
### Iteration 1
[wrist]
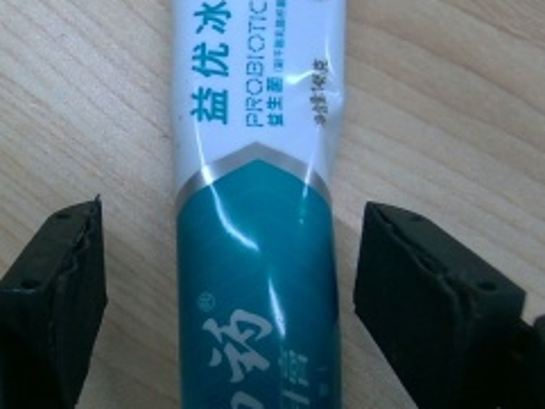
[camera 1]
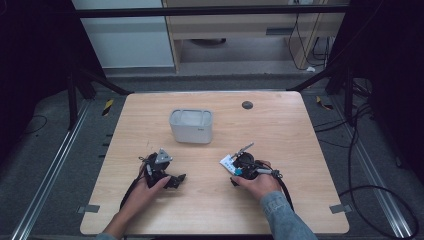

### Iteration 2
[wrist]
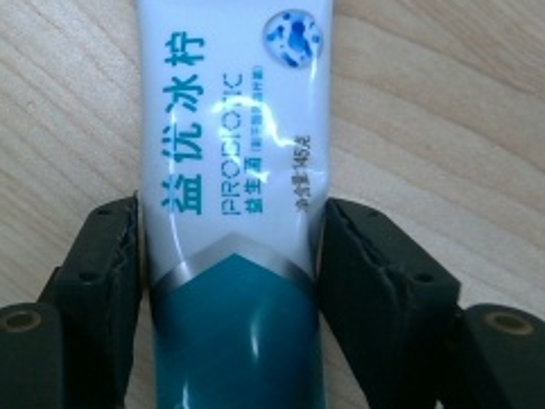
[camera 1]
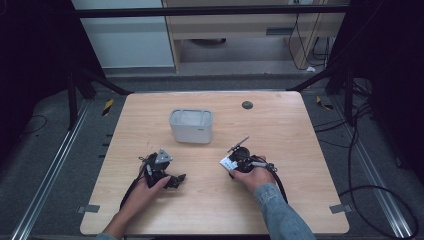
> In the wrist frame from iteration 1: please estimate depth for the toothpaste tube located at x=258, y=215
9.7 cm
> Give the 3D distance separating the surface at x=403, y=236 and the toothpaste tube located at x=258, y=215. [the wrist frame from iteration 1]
2.7 cm
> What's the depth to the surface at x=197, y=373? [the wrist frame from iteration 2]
7.6 cm
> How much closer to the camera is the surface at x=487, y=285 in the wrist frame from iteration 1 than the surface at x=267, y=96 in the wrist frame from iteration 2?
2.6 cm
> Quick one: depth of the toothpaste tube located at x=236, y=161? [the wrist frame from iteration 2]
9.7 cm
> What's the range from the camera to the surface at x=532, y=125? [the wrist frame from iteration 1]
13.1 cm
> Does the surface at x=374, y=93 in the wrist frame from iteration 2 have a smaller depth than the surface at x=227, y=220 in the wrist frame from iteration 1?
no
